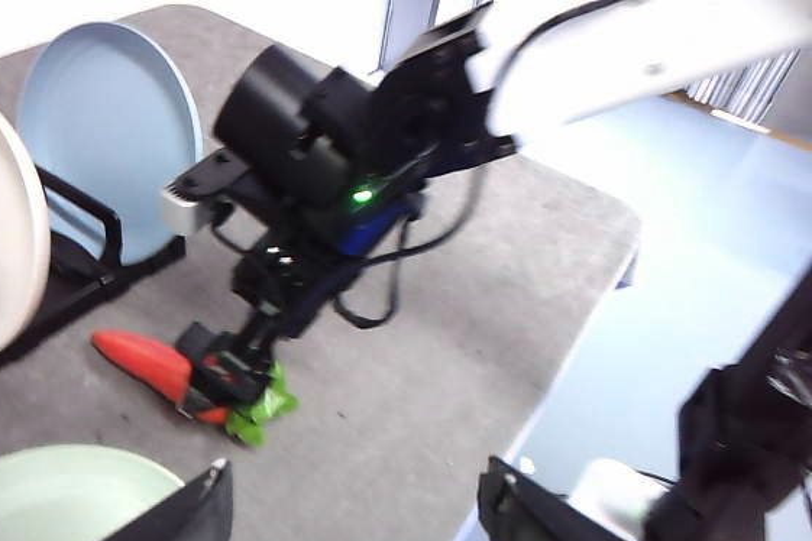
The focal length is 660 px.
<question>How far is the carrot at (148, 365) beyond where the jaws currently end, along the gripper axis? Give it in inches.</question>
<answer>13.7 inches</answer>
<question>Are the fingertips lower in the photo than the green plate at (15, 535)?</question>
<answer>no</answer>
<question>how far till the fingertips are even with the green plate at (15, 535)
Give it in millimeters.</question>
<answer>233 millimeters</answer>
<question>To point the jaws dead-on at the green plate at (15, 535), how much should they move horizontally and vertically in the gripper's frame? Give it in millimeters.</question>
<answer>left 216 millimeters; down 184 millimeters</answer>
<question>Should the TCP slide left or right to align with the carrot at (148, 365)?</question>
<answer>left</answer>
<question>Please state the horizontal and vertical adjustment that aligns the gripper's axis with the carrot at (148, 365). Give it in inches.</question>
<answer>left 6.3 inches; down 4.5 inches</answer>
